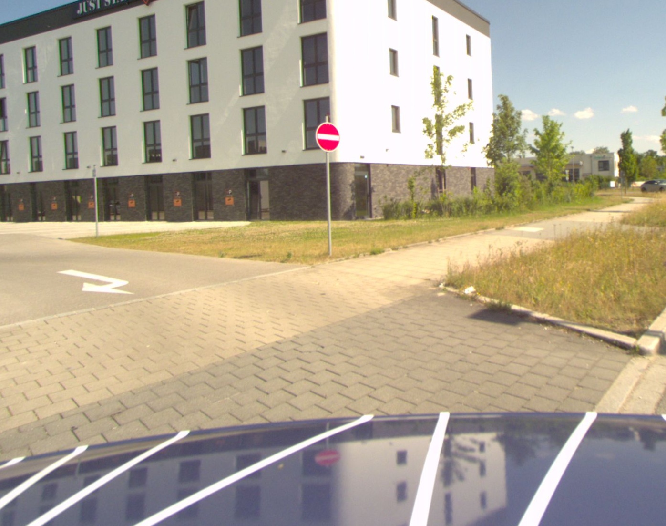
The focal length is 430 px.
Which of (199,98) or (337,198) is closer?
(337,198)

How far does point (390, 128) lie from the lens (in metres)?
22.9

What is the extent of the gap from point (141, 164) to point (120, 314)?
25.5m

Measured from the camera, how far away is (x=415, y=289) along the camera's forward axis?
6.74 metres

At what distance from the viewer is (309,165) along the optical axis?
73.3 ft

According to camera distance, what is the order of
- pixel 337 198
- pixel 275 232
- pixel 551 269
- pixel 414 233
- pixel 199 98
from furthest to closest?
1. pixel 199 98
2. pixel 337 198
3. pixel 275 232
4. pixel 414 233
5. pixel 551 269

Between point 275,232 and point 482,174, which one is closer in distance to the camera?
point 275,232

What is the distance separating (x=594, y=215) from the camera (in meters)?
20.0

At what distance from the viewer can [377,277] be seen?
7644 mm

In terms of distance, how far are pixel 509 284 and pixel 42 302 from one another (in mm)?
7177

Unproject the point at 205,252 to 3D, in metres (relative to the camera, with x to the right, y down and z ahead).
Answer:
(-3.27, -0.36, 13.37)

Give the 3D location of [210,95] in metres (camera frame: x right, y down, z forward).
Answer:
(-6.50, -9.41, 25.60)

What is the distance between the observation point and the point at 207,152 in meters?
27.0

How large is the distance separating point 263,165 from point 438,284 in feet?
61.2

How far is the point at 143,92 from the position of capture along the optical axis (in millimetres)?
27161

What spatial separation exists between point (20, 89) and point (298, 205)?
85.7 feet

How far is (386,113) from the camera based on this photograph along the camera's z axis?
2264 centimetres

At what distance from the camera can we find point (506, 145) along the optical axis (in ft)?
73.2

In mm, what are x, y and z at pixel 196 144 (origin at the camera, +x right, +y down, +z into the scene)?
(-7545, -6993, 27436)

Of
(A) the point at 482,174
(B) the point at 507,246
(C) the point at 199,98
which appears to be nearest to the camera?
(B) the point at 507,246

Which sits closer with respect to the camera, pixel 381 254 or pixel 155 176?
pixel 381 254

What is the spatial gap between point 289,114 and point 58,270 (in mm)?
13017

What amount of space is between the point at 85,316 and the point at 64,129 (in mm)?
32387
